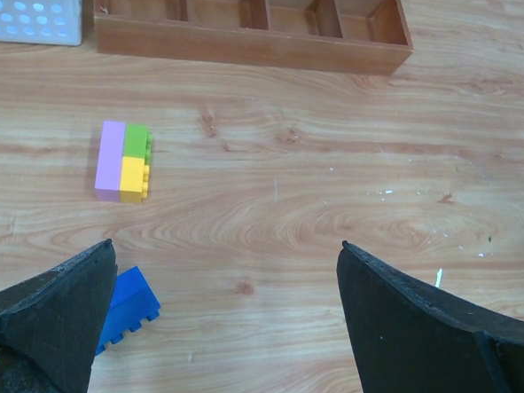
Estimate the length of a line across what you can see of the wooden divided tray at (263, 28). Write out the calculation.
Real span ~ 34.5 cm
Edge pixels: (97, 31), (408, 31)
Span in pixels = 408 - 97 = 311 px
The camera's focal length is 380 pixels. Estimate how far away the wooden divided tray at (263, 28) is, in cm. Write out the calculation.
Distance = focal length * real span / span in pixels = 380 * 34.5 / 311 = 42.2 cm
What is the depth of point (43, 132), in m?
0.353
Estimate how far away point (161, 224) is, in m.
0.352
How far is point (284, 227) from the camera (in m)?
0.379
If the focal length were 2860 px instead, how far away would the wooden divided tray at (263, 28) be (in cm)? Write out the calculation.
Distance = focal length * real span / span in pixels = 2860 * 34.5 / 311 = 317.3 cm
